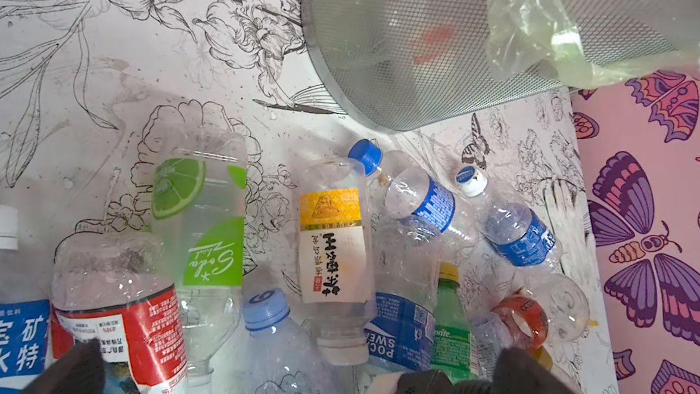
In the photo, the blue label near x=400, y=333 is found to the right of the gripper.
Measured against the claw, the green Sprite bottle near x=451, y=325 lies right.
The forward distance from the fingertips along the tool axis to the blue label near x=400, y=333 is 159 mm.
The green Sprite bottle near x=451, y=325 lies ahead of the gripper tips, along the gripper axis, by 195 mm.
